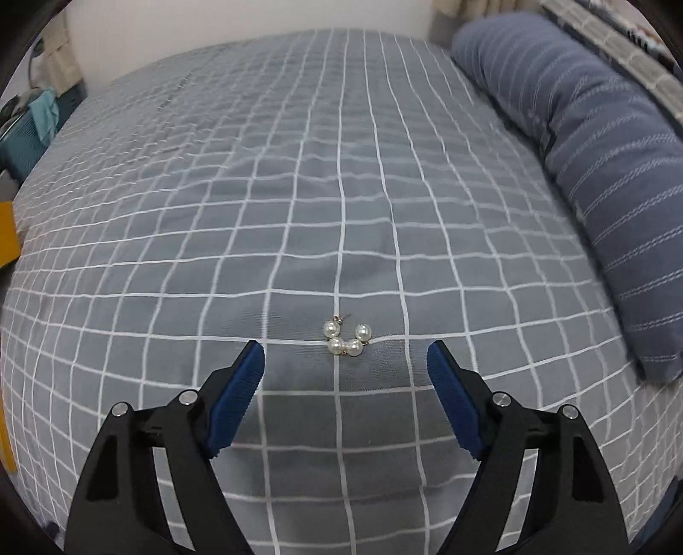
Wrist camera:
Next, the distance between the surface at (x=249, y=375) and the surface at (x=261, y=494).
=> 9.6 centimeters.
Checking: how far is the surface at (x=205, y=149) from my camera right now?
=> 29.3 centimeters.
What distance is there between the surface at (x=193, y=164) and the surface at (x=208, y=94)?
=> 28.5 centimeters.
How far from the camera would you say the surface at (x=249, y=375) is?
=> 9.4 centimeters.
